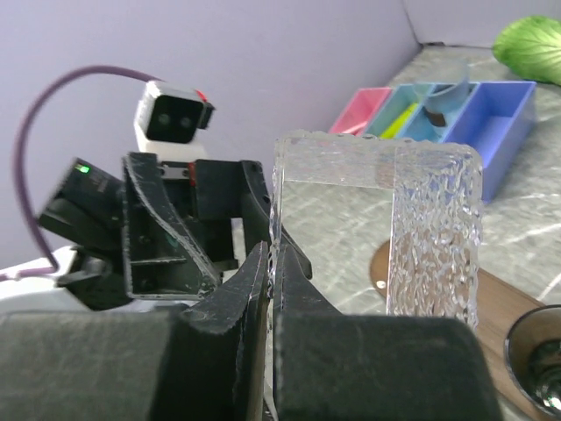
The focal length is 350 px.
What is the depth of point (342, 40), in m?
0.74
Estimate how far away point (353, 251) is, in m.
0.56
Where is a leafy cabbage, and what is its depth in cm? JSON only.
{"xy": [527, 46], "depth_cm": 52.7}
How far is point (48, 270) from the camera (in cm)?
35.6
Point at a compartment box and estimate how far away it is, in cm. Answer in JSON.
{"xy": [495, 122], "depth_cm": 55.1}
